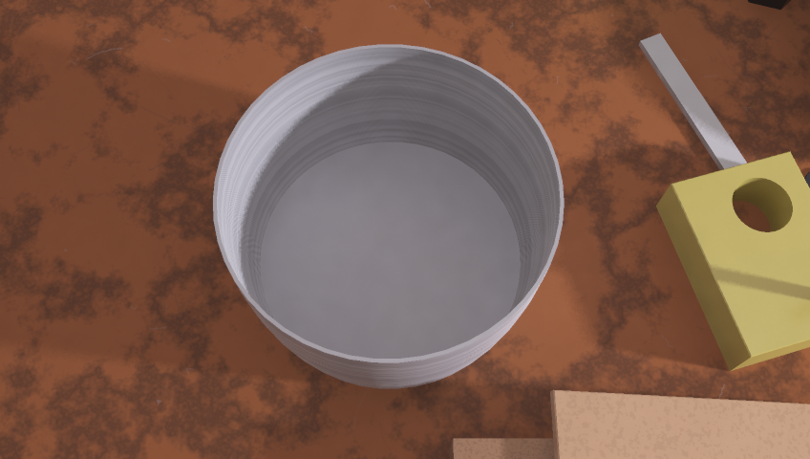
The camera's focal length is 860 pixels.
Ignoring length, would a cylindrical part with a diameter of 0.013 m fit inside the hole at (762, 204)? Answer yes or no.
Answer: Yes.
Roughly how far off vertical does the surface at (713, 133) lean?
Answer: Roughly 90°.
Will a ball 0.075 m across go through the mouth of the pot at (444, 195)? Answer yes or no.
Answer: Yes.
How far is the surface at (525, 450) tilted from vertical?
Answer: Roughly 90°.
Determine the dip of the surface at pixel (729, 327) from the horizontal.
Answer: Roughly 90°.
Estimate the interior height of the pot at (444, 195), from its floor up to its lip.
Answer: Roughly 0.076 m.
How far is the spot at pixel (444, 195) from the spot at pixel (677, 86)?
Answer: Roughly 0.144 m.
